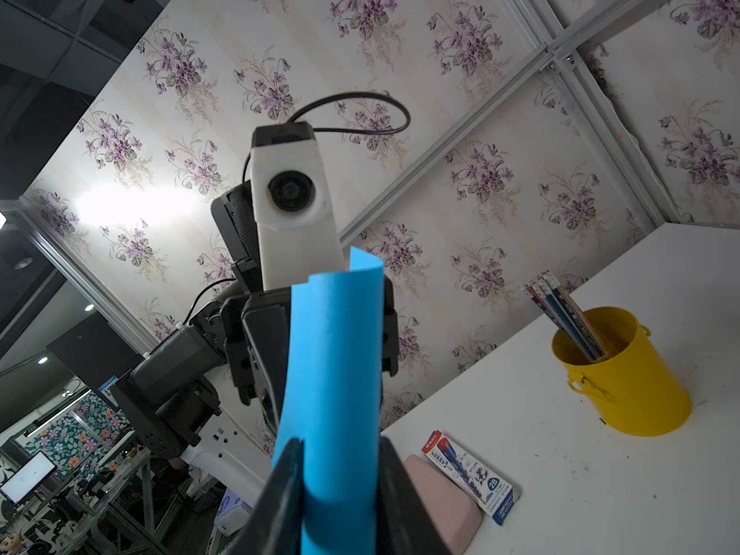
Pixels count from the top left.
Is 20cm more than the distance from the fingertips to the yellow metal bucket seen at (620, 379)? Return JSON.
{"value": false}
